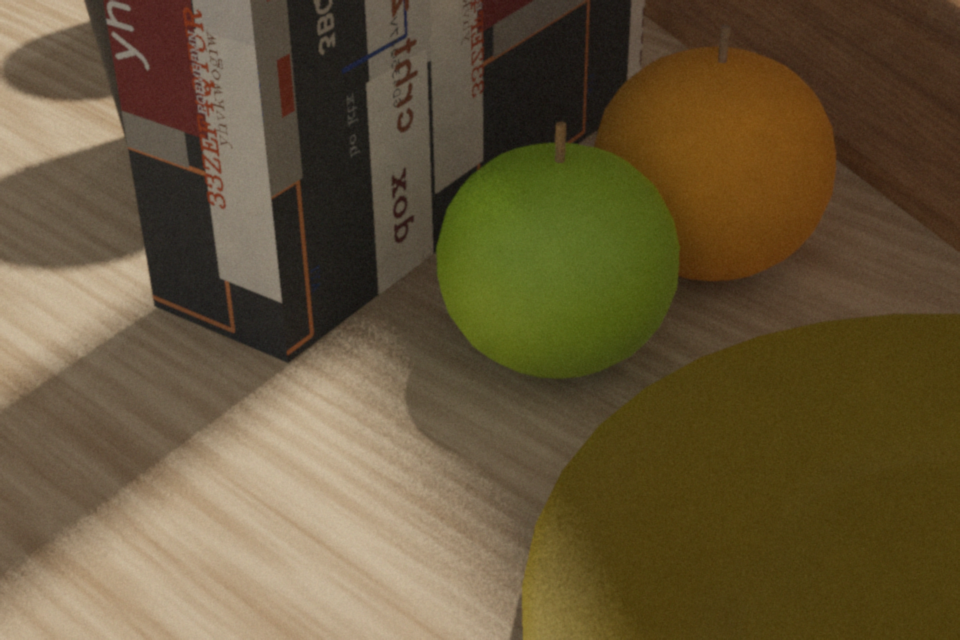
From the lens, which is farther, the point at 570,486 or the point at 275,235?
the point at 275,235

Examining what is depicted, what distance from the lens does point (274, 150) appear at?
13.85 inches

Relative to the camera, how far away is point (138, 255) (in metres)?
0.433

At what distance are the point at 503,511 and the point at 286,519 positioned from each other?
2.01 inches

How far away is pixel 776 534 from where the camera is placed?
324mm

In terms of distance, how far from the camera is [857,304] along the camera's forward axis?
1.338 ft

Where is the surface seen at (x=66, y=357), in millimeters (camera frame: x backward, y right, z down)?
(-390, -113, 10)

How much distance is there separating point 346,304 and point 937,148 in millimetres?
206

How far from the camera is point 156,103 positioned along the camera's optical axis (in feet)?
1.195

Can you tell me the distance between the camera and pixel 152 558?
32.5 centimetres

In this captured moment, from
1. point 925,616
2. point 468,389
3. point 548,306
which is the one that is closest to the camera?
point 925,616

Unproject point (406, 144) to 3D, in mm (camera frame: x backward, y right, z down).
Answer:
(-400, -21, -49)

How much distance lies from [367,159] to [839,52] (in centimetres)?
22.7

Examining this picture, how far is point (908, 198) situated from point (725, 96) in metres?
0.098

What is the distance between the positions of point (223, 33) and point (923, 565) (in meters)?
0.202

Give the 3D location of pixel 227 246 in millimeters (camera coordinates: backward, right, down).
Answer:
(-376, -67, -19)

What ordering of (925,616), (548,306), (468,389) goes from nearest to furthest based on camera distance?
(925,616) < (548,306) < (468,389)

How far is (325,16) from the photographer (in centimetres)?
35.2

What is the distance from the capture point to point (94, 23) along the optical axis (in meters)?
0.447

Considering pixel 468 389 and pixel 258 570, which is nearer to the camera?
pixel 258 570

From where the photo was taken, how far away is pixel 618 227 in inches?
13.65

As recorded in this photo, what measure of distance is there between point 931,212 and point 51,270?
26.8 centimetres

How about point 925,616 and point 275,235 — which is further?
point 275,235
